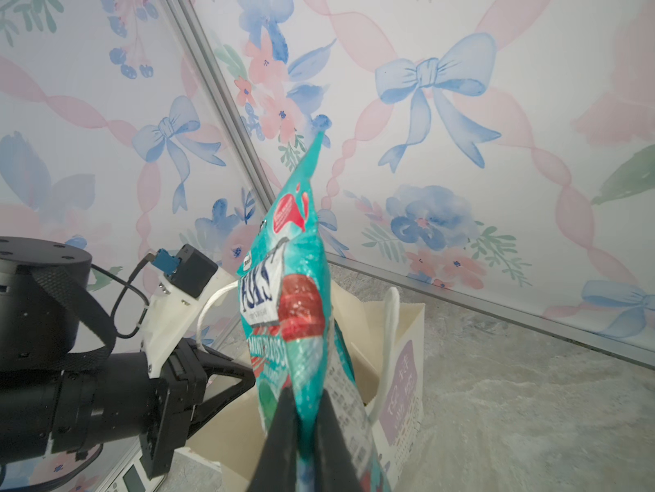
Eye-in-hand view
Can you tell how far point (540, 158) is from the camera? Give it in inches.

Maybe 14.1 in.

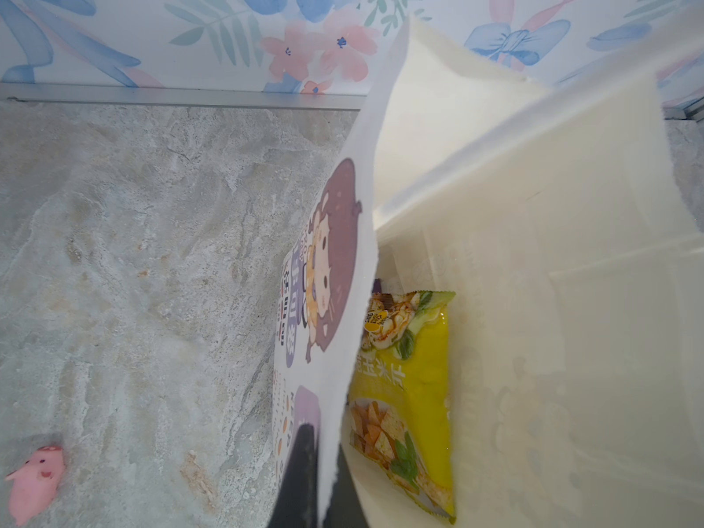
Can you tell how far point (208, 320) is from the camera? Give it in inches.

Maybe 11.9 in.

